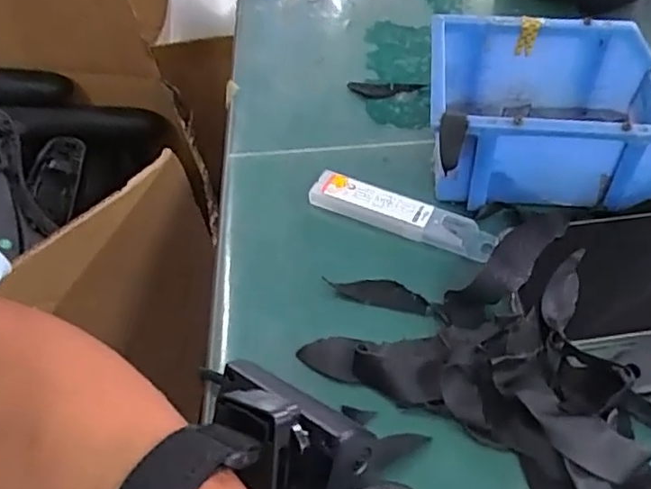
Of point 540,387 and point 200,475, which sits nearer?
point 200,475

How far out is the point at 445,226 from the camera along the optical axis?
0.384 m

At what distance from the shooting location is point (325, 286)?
36.9 cm

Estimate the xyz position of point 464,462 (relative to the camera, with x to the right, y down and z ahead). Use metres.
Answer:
(0.070, 0.108, 0.303)

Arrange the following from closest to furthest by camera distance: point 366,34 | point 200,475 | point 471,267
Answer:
point 200,475 → point 471,267 → point 366,34

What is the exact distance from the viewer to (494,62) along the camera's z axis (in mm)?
430

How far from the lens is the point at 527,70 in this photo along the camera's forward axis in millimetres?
433

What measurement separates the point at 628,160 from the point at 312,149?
8.43 inches

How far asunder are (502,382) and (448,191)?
14.3 cm

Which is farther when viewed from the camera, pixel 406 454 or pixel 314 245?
pixel 314 245

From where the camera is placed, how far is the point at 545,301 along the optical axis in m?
0.331

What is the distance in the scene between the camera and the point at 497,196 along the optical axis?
0.395 m

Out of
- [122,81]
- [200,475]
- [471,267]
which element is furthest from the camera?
[122,81]

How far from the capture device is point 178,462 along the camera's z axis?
21.8cm

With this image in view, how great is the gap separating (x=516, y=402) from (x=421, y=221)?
0.129 m

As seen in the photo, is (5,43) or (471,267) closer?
(471,267)

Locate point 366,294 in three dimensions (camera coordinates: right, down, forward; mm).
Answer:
(26, 29, 364)

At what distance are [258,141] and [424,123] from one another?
0.416 feet

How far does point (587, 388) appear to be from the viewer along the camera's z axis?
301mm

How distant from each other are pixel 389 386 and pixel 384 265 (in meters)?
0.081

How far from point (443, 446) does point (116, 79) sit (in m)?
0.697

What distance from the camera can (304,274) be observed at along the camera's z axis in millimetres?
383

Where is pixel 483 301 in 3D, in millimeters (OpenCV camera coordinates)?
(92, 33, 347)
